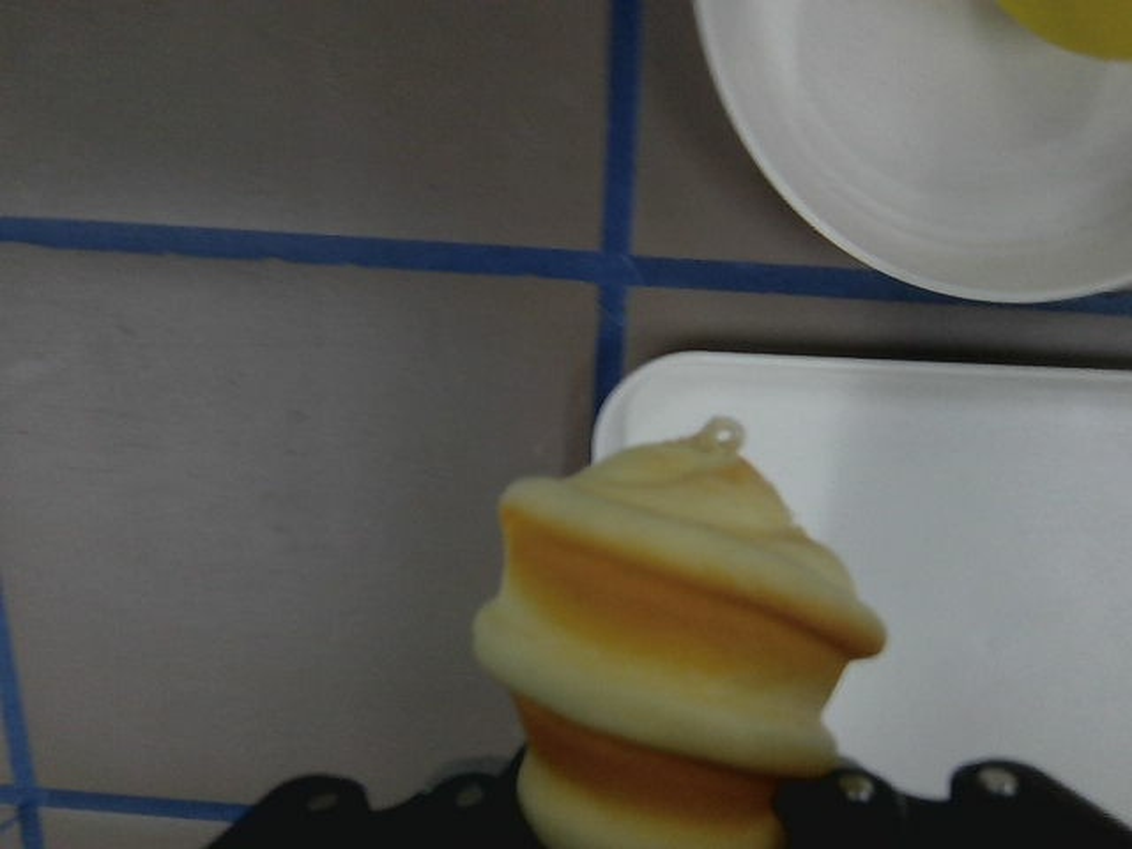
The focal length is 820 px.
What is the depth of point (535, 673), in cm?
11.6
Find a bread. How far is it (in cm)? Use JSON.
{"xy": [669, 632], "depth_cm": 11.5}
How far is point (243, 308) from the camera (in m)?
0.287
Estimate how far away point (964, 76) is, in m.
0.255
